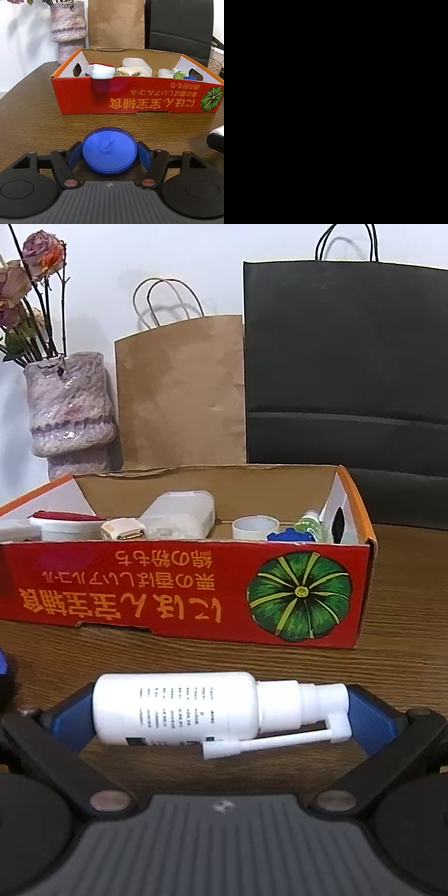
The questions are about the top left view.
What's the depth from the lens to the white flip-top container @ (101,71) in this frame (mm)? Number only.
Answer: 136
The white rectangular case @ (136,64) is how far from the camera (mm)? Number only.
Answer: 335
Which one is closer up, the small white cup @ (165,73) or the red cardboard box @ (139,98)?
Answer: red cardboard box
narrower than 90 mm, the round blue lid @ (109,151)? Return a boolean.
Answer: true
